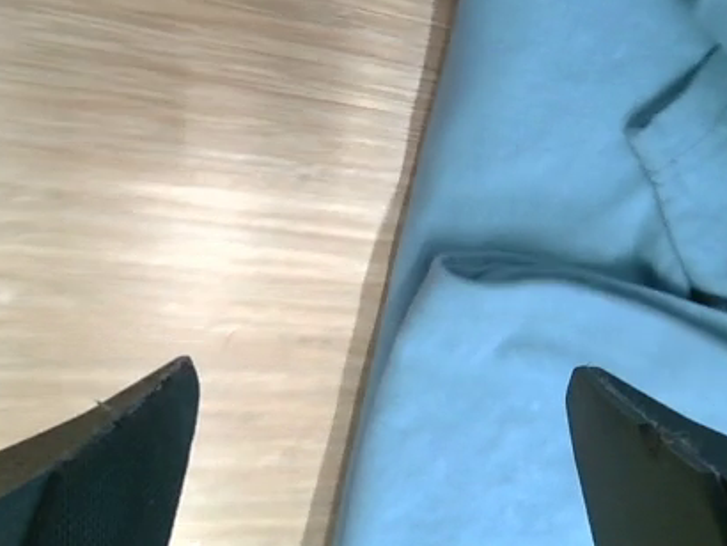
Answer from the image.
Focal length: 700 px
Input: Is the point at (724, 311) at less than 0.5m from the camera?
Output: yes
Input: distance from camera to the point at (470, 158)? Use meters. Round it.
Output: 0.22m
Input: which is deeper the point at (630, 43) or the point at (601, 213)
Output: the point at (601, 213)
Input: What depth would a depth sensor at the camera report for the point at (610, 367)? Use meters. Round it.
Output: 0.26m
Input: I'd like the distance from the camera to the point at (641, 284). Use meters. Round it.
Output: 0.25m
